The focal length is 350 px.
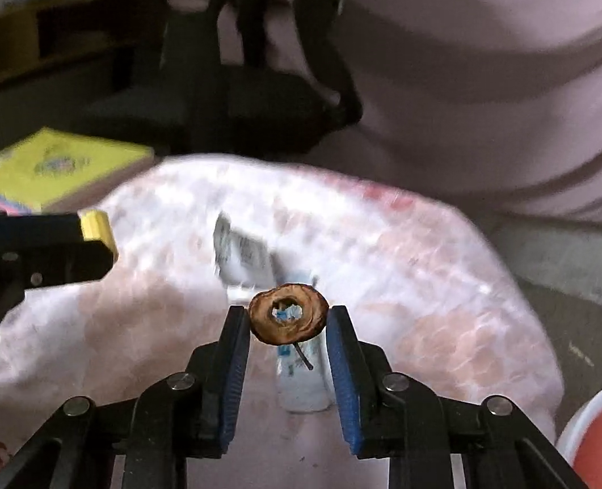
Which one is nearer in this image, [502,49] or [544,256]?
[502,49]

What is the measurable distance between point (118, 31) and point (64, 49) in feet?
0.68

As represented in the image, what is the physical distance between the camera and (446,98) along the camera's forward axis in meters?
0.78

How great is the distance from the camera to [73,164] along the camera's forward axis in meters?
0.28

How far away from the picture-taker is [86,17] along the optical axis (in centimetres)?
63.4

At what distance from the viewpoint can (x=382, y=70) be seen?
0.79 metres

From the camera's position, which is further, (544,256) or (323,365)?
(544,256)

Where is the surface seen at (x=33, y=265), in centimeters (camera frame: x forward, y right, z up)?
(10.0, -9.7, -0.9)

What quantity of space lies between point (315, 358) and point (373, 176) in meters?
0.85

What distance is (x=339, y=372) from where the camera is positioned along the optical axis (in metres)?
0.09

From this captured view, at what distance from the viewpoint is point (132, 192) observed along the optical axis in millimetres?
243

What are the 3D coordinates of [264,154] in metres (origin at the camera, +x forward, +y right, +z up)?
(0.515, -0.054, 0.137)

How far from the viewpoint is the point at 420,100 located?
80.1cm

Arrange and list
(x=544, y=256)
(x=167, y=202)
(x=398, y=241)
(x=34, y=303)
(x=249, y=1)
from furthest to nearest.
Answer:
(x=544, y=256)
(x=249, y=1)
(x=167, y=202)
(x=398, y=241)
(x=34, y=303)

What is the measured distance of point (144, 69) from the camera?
1.03 metres

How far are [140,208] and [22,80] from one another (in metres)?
0.65

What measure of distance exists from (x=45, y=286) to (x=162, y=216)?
0.420 feet
